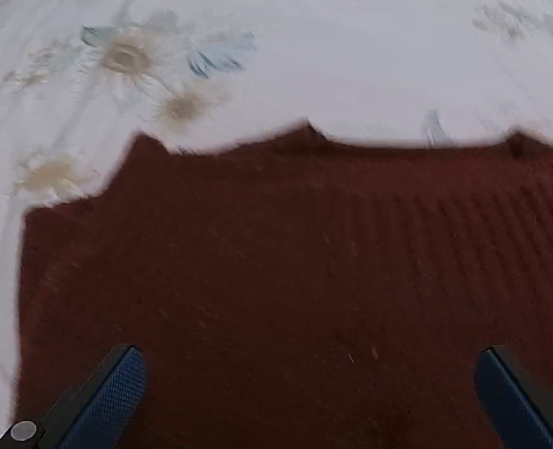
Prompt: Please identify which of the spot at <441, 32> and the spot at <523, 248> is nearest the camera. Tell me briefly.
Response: Pretty sure it's the spot at <523, 248>.

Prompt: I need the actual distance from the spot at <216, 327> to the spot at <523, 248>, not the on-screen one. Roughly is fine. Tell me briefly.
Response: Somewhere around 0.17 meters.

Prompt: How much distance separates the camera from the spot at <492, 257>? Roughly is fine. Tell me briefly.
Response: Looks like 0.18 meters.

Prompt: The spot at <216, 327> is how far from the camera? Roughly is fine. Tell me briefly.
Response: Its depth is about 0.18 meters.

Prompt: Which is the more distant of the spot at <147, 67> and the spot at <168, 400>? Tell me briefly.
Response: The spot at <147, 67> is deeper.

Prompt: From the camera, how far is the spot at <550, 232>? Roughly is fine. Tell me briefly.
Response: The spot at <550, 232> sits about 0.19 meters away.

